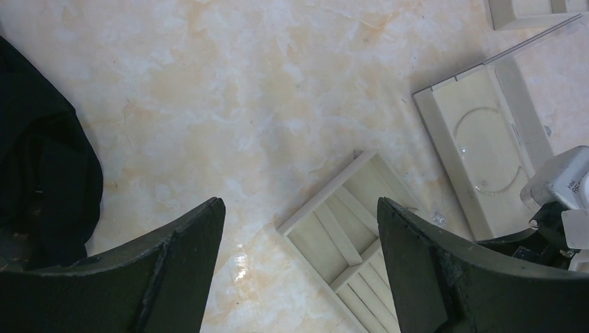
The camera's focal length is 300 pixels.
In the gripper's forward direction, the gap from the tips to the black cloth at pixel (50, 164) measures 64 mm.
